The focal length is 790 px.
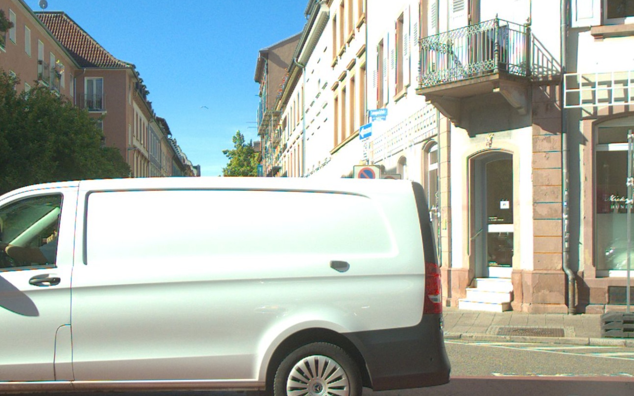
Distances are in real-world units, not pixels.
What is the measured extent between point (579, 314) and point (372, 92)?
41.0 feet

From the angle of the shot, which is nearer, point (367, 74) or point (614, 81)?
point (614, 81)

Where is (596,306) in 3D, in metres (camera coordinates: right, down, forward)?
(5.14, 1.91, 14.85)

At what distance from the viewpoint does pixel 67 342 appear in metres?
5.93

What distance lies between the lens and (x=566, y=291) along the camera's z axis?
15.0m

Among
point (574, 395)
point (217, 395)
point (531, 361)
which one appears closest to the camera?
point (217, 395)

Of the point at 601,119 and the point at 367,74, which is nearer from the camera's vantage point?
the point at 601,119

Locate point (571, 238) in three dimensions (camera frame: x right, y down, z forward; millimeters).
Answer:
(4728, 720, 15027)

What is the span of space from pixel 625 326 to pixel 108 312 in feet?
29.4

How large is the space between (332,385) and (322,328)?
41 centimetres

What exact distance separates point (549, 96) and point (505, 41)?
131 centimetres

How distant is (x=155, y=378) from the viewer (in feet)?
19.4

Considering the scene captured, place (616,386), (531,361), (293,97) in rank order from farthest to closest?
1. (293,97)
2. (531,361)
3. (616,386)

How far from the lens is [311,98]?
43529mm

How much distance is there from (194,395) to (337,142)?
29.1 metres

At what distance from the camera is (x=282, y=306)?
589 cm

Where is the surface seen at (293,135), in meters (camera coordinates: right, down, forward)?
(-1.65, -4.07, 54.60)

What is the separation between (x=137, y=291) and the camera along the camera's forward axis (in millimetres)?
5929

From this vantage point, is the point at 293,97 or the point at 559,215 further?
the point at 293,97

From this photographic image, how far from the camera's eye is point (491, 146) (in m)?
16.1

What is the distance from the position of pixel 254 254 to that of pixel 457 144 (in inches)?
446

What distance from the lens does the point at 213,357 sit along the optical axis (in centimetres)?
593

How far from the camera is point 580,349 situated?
1086cm
